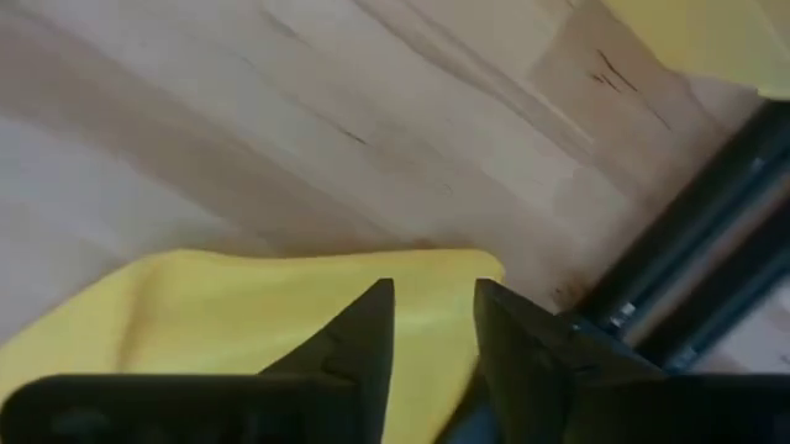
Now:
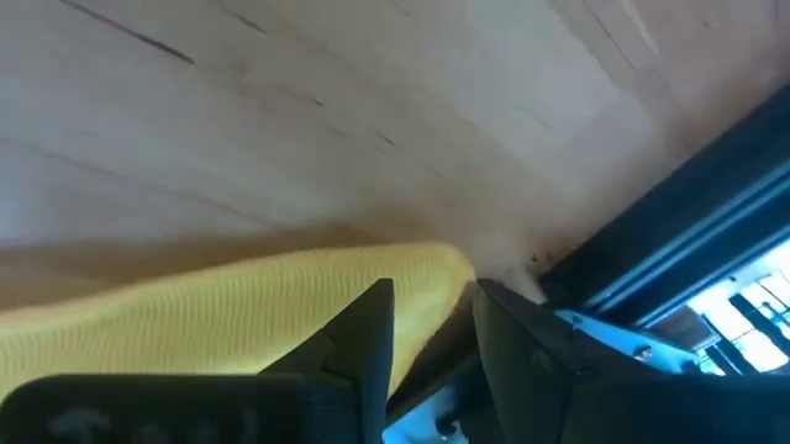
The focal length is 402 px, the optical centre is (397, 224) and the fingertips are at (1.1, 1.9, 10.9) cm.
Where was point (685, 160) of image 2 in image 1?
[655, 220]
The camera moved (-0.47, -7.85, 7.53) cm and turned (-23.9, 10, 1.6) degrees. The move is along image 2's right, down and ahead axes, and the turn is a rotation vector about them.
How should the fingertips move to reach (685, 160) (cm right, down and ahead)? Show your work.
In image 1: (655, 220)
Lens distortion: small
With the camera's turn undone = (655, 220) rotated by (23.9, -10, -1.6) degrees = (581, 43)
Disparity in y = 43 − 160 = -117 px
Pixels from centre = 43 − 224 = -181 px
Depth = (focal length × move down − pixels from centre × move ahead) ÷ disparity = (402 × (-7.85) − (-181) × 7.53) ÷ (-117) = (-3155.7 − (-1362.93)) ÷ (-117) = -1792.77 ÷ (-117) = 15.3 cm
Right of the camera ≈ 11.1 cm
Down from the camera ≈ -2.5 cm
Offset = (right, down, depth) − fingertips = (11.1, -2.5, 15.3) − (1.1, 1.9, 10.9) = (10.0, -4.4, 4.4) cm
Between the fingers? no
